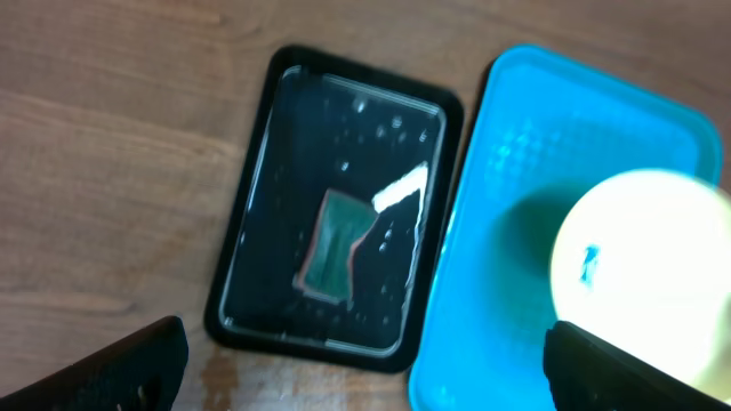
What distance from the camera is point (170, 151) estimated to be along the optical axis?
34.2 centimetres

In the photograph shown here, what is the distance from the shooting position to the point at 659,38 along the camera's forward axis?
453mm

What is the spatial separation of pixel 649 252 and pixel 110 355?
396 millimetres

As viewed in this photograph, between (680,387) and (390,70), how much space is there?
1.211 feet

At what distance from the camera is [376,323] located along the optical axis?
0.359 m

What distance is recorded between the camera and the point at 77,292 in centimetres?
31.9

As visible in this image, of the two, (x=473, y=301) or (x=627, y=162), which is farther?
(x=627, y=162)

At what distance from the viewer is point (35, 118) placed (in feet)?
1.063

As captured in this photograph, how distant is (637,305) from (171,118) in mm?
460

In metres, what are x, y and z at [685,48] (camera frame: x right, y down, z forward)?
(0.397, -0.198, 0.458)

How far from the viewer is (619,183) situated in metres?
0.308

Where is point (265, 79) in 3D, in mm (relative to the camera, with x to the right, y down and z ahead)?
(-100, -125, 362)

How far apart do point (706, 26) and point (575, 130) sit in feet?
0.805

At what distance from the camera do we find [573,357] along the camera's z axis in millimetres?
83

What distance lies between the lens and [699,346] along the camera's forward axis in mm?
321

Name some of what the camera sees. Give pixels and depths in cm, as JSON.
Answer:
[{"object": "sponge", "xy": [332, 242], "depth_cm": 35.7}]

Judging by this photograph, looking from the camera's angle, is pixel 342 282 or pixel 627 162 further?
pixel 627 162
